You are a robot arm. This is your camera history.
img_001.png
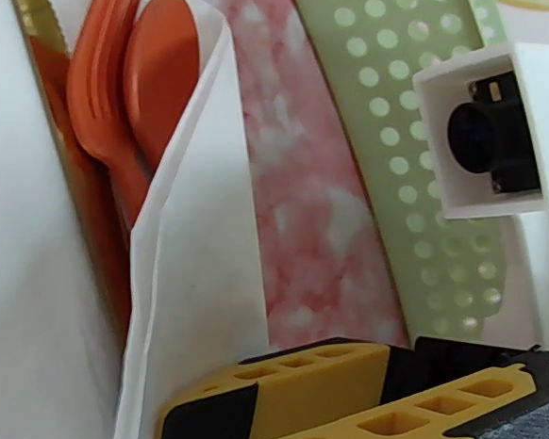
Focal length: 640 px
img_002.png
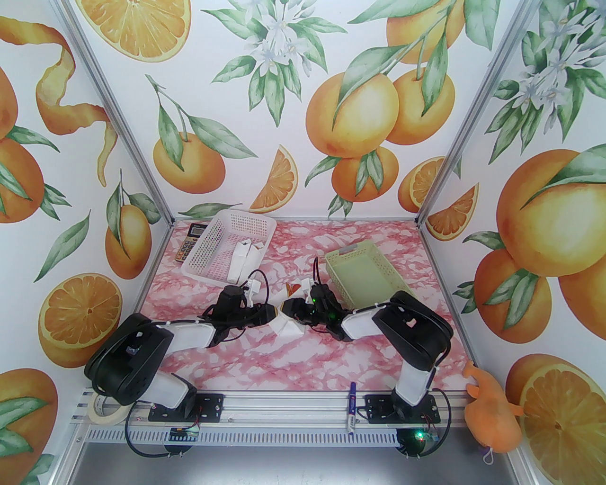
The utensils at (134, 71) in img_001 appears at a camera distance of 15.1 cm.
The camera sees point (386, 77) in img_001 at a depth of 28.2 cm.
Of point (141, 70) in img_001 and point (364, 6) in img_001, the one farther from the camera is point (364, 6) in img_001.
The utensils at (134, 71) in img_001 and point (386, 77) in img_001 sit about 15.9 cm from each other.
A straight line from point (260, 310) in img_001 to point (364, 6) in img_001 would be 16.1 cm long.
